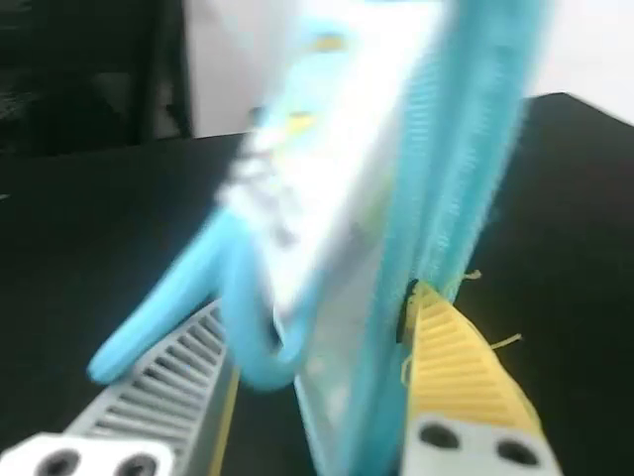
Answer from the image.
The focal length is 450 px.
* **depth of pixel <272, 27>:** 147.0 centimetres
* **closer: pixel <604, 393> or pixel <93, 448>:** pixel <93, 448>
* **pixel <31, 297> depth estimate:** 31.6 centimetres
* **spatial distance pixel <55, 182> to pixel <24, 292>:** 16.7 centimetres
